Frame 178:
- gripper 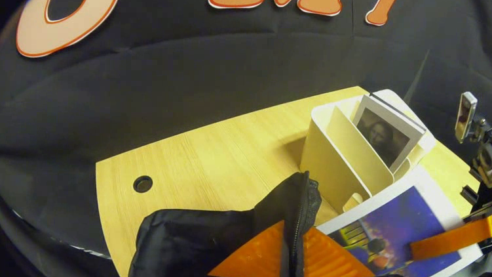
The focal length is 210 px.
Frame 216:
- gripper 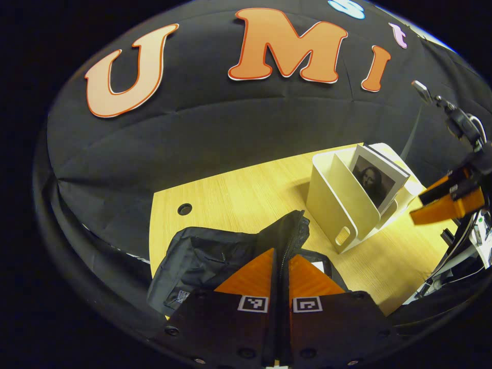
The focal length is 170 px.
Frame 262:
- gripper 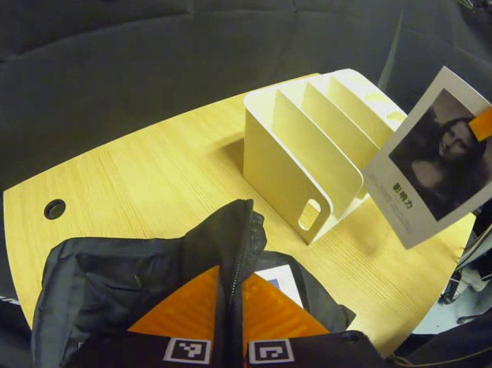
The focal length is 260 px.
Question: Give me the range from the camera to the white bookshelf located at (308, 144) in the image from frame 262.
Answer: Looks like 45.7cm.

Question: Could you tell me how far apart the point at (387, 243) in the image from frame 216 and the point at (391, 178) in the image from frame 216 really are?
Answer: Around 27.0cm, point to point.

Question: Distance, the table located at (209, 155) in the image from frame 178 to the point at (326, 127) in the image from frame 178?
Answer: ~34.0cm

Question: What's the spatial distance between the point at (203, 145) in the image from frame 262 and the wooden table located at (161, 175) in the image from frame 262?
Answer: It comes to 14.0cm.

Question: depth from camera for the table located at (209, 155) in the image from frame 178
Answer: Approximately 60.0cm.

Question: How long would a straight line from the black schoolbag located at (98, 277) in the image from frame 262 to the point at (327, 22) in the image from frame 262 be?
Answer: ~96.8cm

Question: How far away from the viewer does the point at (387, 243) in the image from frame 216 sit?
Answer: 34.7cm.

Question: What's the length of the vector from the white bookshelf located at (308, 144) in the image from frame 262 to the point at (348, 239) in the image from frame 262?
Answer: Around 23.0cm, point to point.

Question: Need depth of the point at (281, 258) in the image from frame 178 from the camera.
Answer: 8.9cm or so.

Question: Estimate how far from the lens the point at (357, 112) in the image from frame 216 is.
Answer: Looks like 55.5cm.

